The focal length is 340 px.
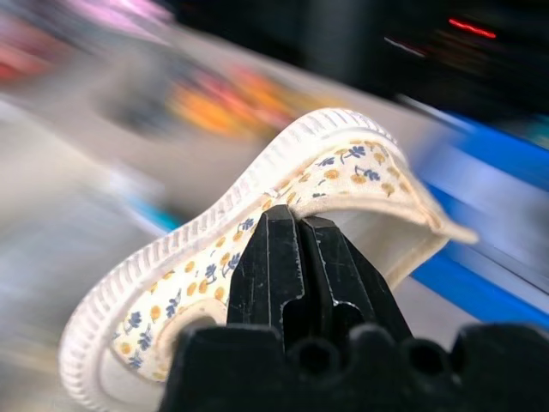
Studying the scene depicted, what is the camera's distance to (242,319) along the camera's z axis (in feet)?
0.203

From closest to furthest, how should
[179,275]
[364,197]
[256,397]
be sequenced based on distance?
1. [256,397]
2. [364,197]
3. [179,275]

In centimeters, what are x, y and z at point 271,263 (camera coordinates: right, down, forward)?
(0.0, 1.2, 7.0)

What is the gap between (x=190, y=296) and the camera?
0.132 meters

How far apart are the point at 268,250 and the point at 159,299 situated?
8.3 centimetres

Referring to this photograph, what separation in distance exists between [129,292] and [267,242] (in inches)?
3.64

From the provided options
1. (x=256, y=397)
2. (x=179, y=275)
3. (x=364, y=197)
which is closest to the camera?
(x=256, y=397)

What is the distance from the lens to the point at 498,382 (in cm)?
5.0

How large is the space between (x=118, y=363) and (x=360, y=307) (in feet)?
0.416

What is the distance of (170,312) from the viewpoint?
0.440ft

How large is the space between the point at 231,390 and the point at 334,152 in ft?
0.278

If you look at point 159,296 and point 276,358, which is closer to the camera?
point 276,358

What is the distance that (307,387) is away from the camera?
5.1 centimetres

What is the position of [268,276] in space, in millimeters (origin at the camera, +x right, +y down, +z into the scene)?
(0, 14, 67)

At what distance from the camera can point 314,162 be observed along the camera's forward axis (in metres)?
0.119

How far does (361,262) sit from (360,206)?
0.104ft

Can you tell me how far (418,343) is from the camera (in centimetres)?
5.9

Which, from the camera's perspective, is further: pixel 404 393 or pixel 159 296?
pixel 159 296

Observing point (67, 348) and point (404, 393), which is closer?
point (404, 393)

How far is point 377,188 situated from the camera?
0.103 m

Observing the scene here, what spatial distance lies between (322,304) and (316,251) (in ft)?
0.043

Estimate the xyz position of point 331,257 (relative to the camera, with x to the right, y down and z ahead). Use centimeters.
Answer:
(1.3, 1.1, 7.2)

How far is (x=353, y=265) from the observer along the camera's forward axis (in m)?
0.071
